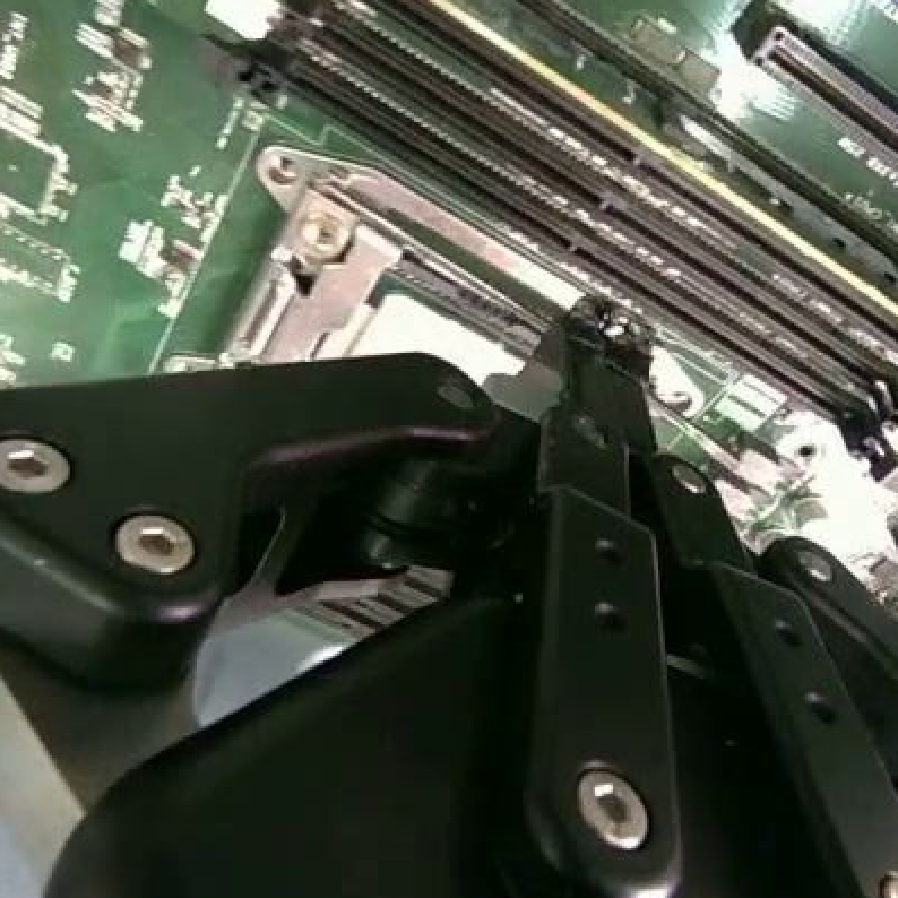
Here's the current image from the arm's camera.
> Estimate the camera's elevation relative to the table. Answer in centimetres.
About 16.0 cm
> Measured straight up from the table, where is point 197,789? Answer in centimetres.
About 12.7 cm
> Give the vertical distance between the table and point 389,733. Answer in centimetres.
About 11.8 cm
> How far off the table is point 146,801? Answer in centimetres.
About 12.9 cm
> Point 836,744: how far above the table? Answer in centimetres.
About 11.2 cm
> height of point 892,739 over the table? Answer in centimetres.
About 9.9 cm
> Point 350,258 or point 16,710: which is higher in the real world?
Point 16,710
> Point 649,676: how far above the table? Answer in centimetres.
About 10.9 cm
